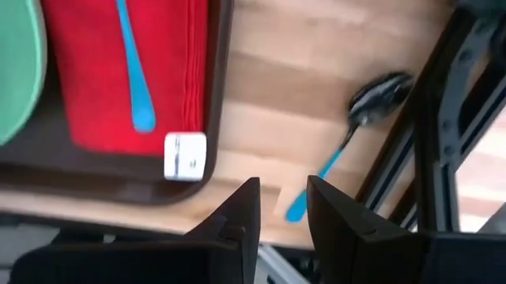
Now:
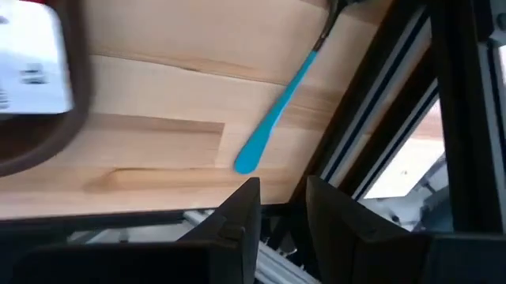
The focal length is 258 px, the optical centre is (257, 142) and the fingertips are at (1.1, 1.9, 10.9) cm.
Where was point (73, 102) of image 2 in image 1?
[203, 174]
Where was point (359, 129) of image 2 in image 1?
[378, 200]
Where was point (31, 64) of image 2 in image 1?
[194, 159]
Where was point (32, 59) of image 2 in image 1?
[194, 157]
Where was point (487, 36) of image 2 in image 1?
[438, 160]
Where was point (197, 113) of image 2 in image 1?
[265, 180]
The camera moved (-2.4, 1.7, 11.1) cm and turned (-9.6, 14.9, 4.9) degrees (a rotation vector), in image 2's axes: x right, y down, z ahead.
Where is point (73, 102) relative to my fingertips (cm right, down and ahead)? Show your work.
In image 1: (203, 174)
Lens distortion: too large to triangulate
Estimated depth ≈ 12.7 cm
Right of the camera = (x - centre x) · depth / focal length = (73 - 257) · 12.7 / 258 = -9.1 cm
Down from the camera = (y - centre y) · depth / focal length = (102 - 142) · 12.7 / 258 = -2.0 cm
Offset = (right, down, depth) - fingertips = (-9.1, -2.0, 12.7) - (1.1, 1.9, 10.9) = (-10.2, -3.9, 1.8) cm
Is that point where the fingertips would close? no
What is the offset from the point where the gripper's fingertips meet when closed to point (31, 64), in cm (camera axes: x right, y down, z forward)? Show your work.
In image 1: (194, 159)
Lens distortion: small
With the camera's turn undone = (194, 159) rotated by (9.6, -14.9, -4.9) degrees = (116, 124)
Disparity in x = 116 - 31 = 85 px
Pixels from centre = 116 - 257 = -141 px
Depth = (focal length · move right - pixels from centre · move ahead) / disparity = (258 · (-2.4) - (-141) · 11.1) / 85 = (-619.2 - (-1565.1)) / 85 = 945.9 / 85 = 11.1 cm
Right of the camera ≈ -9.9 cm
Down from the camera ≈ -3.4 cm
Offset = (right, down, depth) - fingertips = (-9.9, -3.4, 11.1) - (1.1, 1.9, 10.9) = (-11.0, -5.3, 0.2) cm
Is that point where the fingertips would close? no
